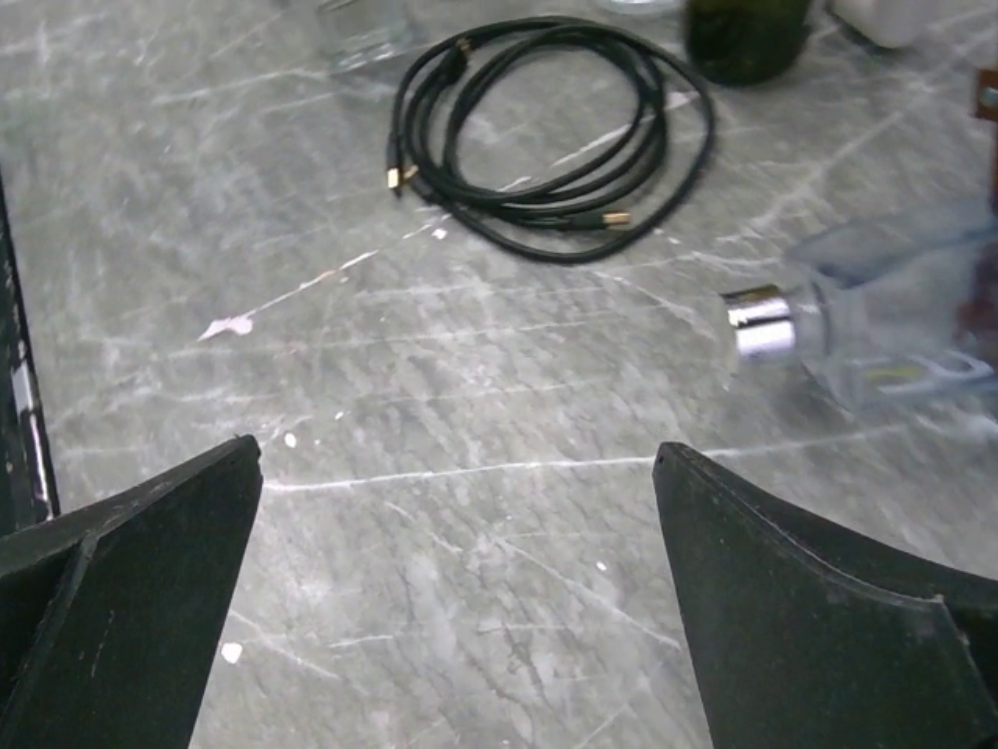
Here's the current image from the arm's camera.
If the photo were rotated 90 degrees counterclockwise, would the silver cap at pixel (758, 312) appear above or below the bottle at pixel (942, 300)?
below
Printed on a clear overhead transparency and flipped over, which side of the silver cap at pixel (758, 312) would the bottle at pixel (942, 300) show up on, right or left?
left
